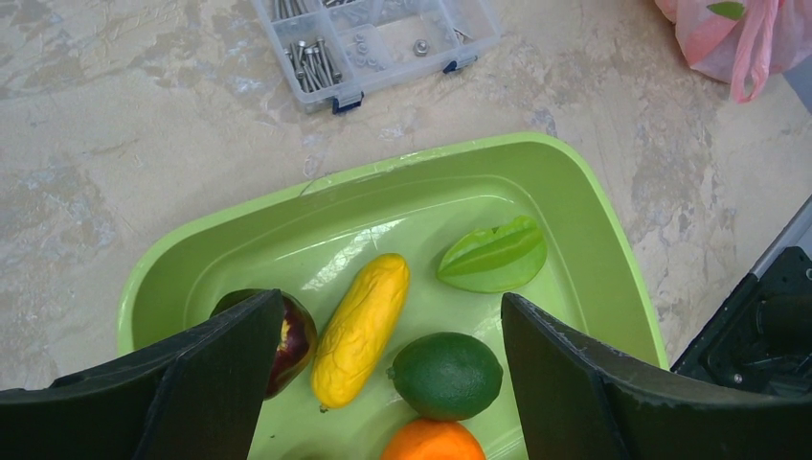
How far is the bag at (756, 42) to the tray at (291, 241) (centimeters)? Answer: about 49.7cm
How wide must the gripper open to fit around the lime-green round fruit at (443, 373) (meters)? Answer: about 0.071m
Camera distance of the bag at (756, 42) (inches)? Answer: about 16.3in
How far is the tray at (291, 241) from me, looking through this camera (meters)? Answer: about 0.326m
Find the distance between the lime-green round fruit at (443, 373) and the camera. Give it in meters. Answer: about 0.292m
